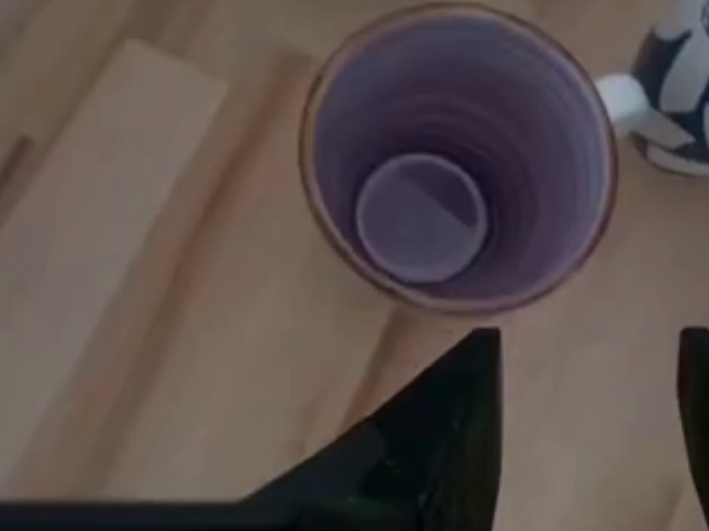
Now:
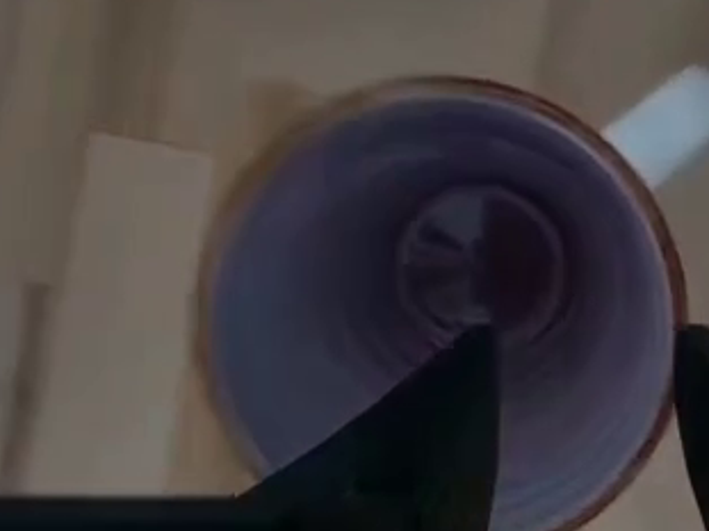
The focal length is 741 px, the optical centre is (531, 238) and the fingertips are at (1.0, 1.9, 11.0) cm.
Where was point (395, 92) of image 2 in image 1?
[442, 8]
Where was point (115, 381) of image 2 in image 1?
[69, 241]
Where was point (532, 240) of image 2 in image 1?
[465, 213]
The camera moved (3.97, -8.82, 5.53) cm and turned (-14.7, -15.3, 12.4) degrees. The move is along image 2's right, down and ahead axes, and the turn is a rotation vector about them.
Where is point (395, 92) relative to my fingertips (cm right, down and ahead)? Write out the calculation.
Match in image 1: (442, 8)
Lens distortion: small
Corrected for the turn = (442, 8) rotated by (14.7, 15.3, -12.4) degrees = (566, -215)
Disparity in y = -215 - 92 = -307 px
Pixels from centre = -215 - 238 = -453 px
Depth = (focal length · move down - pixels from centre · move ahead) / disparity = (741 · (-8.82) - (-453) · 5.53) / (-307) = (-6535.62 - (-2505.09)) / (-307) = -4030.53 / (-307) = 13.1 cm
Right of the camera = (x - centre x) · depth / focal length = (395 - 531) · 13.1 / 741 = -2.4 cm
Down from the camera = (y - centre y) · depth / focal length = (92 - 238) · 13.1 / 741 = -2.6 cm
Offset = (right, down, depth) - fingertips = (-2.4, -2.6, 13.1) - (1.0, 1.9, 11.0) = (-3.4, -4.5, 2.1) cm
Between the fingers? no
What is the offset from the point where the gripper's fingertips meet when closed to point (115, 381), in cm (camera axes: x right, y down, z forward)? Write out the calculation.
Match in image 1: (69, 241)
Lens distortion: small
Corrected for the turn = (69, 241) rotated by (14.7, 15.3, -12.4) degrees = (295, 129)
Disparity in y = 129 - 381 = -252 px
Pixels from centre = 129 - 238 = -109 px
Depth = (focal length · move down - pixels from centre · move ahead) / disparity = (741 · (-8.82) - (-109) · 5.53) / (-252) = (-6535.62 - (-602.77)) / (-252) = -5932.85 / (-252) = 23.5 cm
Right of the camera ≈ -13.3 cm
Down from the camera ≈ 4.6 cm
Offset = (right, down, depth) - fingertips = (-13.3, 4.6, 23.5) - (1.0, 1.9, 11.0) = (-14.3, 2.7, 12.5) cm
Between the fingers? no
